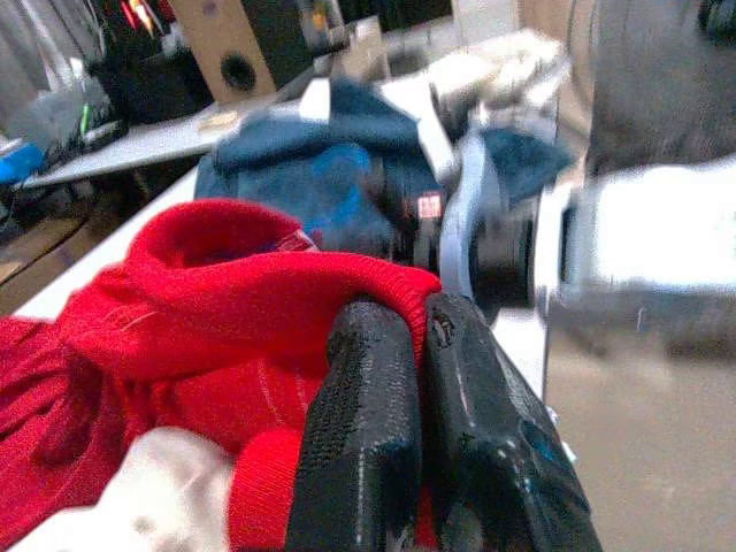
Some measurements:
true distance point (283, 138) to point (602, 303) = 42 cm
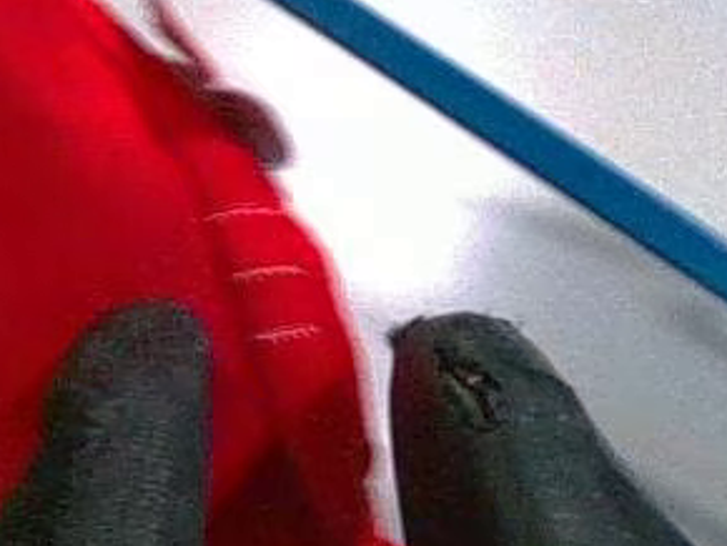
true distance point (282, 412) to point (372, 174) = 17 cm
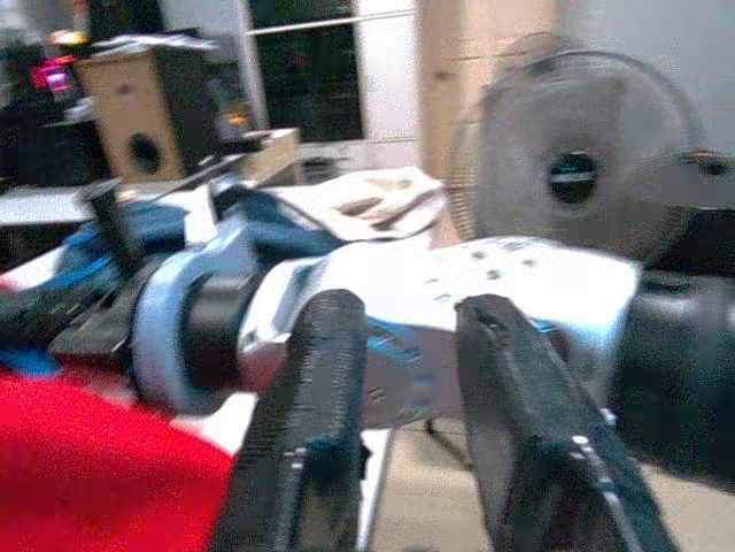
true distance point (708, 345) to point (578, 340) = 3 cm
